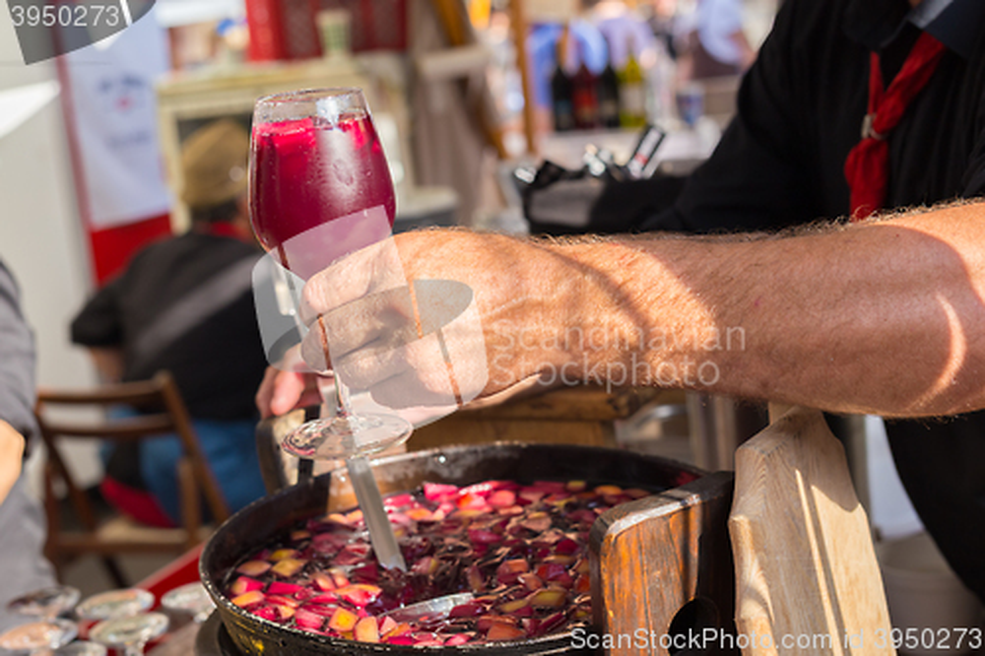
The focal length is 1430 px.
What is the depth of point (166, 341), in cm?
284.6
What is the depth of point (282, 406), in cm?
150.7
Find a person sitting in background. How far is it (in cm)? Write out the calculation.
Location: (190, 333)
Opposite edges: (166, 523), (213, 125)
Size in pixels = sqrt((213 - 166)^2 + (523 - 125)^2) = 401 px
Actual size: about 80.4 cm
Distance from the camera = focal length * actual size / size in pixels = 1430 * 80.4 / 401 = 286.7 cm
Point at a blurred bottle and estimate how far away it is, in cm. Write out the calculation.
Location: (562, 91)
Opposite edges: (564, 28), (564, 131)
Size in pixels = 131 - 28 = 103 px
Actual size: about 30.3 cm
Distance from the camera = focal length * actual size / size in pixels = 1430 * 30.3 / 103 = 420.7 cm
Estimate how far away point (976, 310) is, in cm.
127.7
